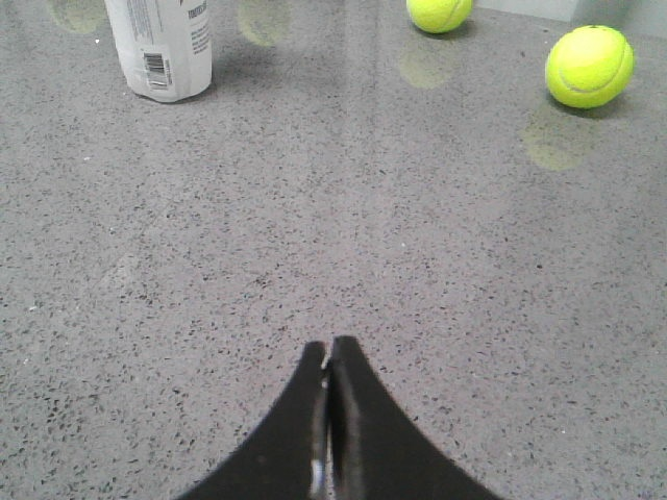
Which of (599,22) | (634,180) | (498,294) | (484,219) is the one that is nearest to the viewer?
(498,294)

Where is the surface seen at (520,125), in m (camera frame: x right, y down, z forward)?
(0.159, -0.094, 0.432)

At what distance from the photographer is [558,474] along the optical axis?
0.739 feet

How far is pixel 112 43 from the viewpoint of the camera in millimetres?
501

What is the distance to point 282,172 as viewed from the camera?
1.214 feet

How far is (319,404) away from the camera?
8.6 centimetres

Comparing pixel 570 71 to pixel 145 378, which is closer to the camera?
pixel 145 378

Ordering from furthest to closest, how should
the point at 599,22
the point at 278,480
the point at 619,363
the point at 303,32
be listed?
the point at 599,22, the point at 303,32, the point at 619,363, the point at 278,480

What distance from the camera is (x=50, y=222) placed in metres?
0.320

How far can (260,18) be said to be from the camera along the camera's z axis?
1.852 feet

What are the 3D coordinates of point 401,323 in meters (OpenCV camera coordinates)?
(0.039, 0.046, 0.279)

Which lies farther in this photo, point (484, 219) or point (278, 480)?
point (484, 219)

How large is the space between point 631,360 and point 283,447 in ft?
0.844

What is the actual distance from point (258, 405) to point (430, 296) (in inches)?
4.50

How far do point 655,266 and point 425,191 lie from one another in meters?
0.149

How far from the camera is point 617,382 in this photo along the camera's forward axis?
0.260 metres

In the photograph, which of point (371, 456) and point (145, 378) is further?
point (145, 378)

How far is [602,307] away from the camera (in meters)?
0.294

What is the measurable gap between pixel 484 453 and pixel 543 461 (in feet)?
0.085

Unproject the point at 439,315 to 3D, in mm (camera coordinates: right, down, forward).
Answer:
(60, 43, 284)

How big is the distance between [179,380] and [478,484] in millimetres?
208

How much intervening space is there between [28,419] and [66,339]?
0.043 meters

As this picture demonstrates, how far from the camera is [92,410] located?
9.24 inches
